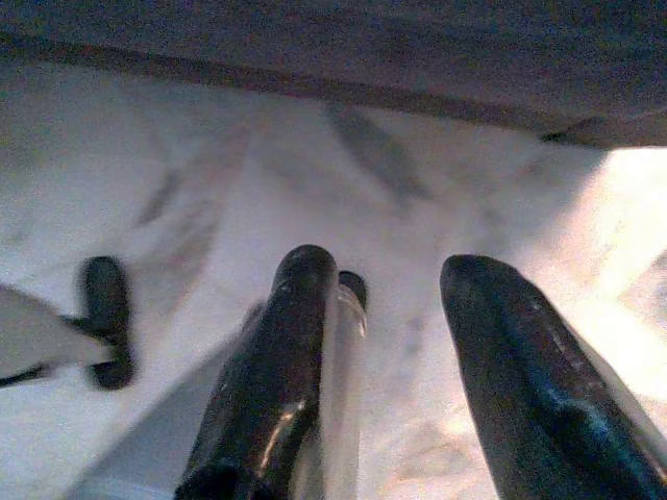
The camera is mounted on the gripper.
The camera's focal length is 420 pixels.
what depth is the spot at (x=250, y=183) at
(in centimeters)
65.2 cm.
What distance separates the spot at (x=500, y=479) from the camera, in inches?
2.8 in.
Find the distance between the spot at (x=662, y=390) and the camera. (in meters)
0.644 m.
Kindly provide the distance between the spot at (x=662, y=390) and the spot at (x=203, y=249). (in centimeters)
73.2 cm.
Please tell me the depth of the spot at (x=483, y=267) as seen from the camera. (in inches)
3.4 in.
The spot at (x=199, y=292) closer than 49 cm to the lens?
No.
